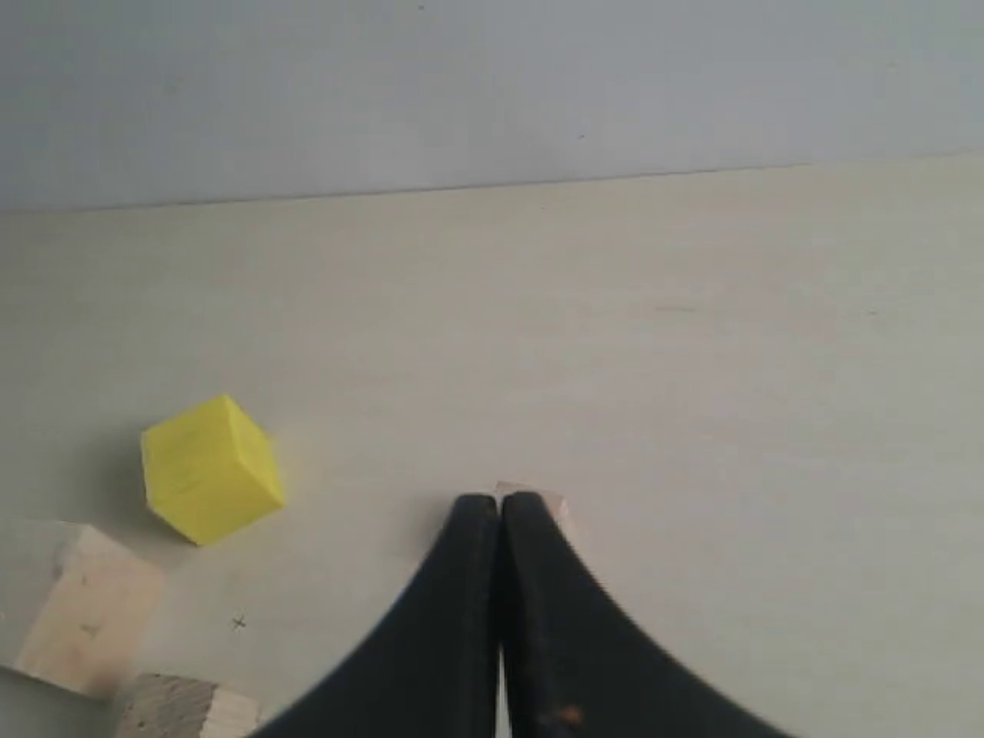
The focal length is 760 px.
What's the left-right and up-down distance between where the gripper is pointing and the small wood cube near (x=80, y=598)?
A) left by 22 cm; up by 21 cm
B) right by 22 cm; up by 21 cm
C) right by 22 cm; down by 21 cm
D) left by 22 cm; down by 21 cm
D
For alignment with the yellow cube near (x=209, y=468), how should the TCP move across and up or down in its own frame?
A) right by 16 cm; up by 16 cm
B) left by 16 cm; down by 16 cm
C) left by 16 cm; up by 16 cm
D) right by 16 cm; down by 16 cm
B
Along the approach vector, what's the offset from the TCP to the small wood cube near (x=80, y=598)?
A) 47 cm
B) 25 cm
B
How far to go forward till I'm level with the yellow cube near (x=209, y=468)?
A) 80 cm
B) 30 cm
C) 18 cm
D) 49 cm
B
